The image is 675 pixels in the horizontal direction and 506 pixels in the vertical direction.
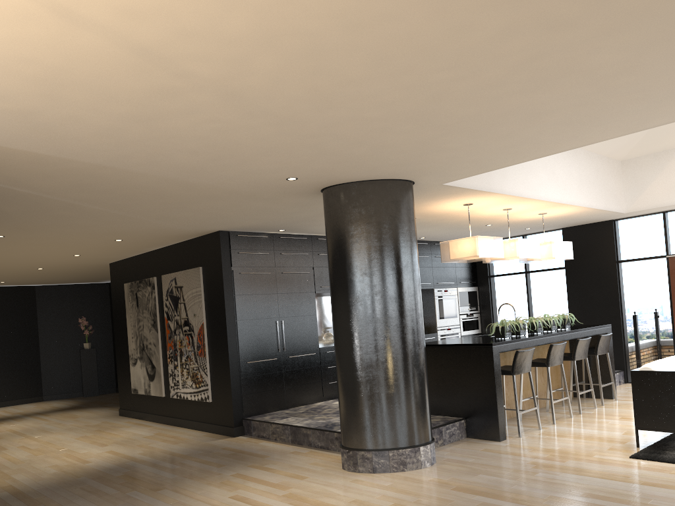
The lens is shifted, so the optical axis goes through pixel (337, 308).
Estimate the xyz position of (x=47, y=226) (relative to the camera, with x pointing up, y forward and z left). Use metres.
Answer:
(0.92, 6.54, 3.26)

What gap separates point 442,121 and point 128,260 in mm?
7308

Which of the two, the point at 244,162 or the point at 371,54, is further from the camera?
the point at 244,162

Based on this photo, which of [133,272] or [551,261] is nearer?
[551,261]

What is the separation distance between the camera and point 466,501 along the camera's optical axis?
4.47m

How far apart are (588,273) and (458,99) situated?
24.5 feet

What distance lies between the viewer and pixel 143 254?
938cm

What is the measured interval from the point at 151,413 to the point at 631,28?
8596 millimetres

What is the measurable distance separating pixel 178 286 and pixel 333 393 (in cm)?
280

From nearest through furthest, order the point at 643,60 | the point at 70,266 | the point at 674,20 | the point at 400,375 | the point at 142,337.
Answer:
the point at 674,20
the point at 643,60
the point at 400,375
the point at 142,337
the point at 70,266

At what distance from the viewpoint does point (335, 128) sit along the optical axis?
152 inches

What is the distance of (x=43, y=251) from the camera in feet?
27.5

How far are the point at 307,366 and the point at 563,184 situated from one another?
4.32 m

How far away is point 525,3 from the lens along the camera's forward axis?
2423 millimetres

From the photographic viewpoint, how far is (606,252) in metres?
9.77

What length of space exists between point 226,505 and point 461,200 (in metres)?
4.28

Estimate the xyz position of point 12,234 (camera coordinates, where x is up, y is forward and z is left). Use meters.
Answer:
(0.87, 6.87, 3.83)

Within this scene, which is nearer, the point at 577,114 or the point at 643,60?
the point at 643,60

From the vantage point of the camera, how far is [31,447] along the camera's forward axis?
8006 mm

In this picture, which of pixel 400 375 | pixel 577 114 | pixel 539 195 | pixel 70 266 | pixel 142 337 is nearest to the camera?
pixel 577 114

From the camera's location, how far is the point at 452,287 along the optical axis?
11.1 m

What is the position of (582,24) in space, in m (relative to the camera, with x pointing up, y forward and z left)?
(1.29, 2.65, -1.11)

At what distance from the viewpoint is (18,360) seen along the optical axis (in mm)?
13375
